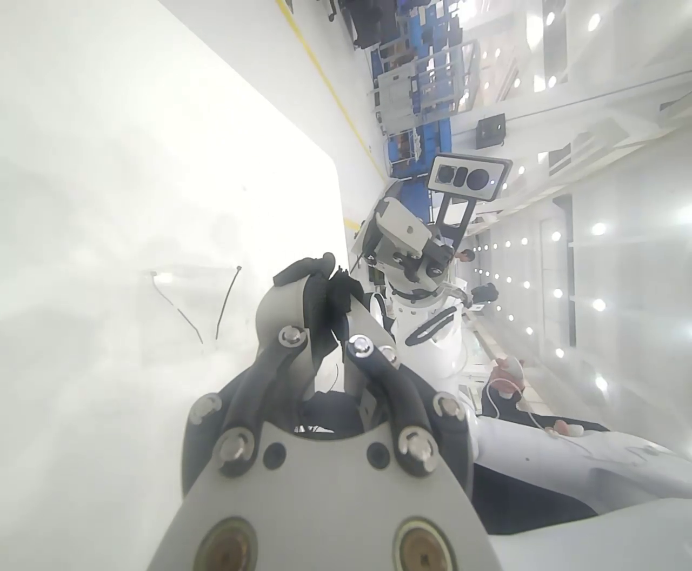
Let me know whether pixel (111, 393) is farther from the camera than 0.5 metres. No.
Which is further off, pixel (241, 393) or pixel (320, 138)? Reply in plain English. My answer is pixel (320, 138).
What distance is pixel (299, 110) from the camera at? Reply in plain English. Its depth is about 1.99 metres.
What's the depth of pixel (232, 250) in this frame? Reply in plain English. 0.35 metres or so.
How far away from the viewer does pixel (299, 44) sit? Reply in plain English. 2.06 metres or so.
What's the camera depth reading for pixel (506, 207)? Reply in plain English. Close to 5.99 metres.
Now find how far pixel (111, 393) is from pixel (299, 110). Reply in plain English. About 2.35 metres.
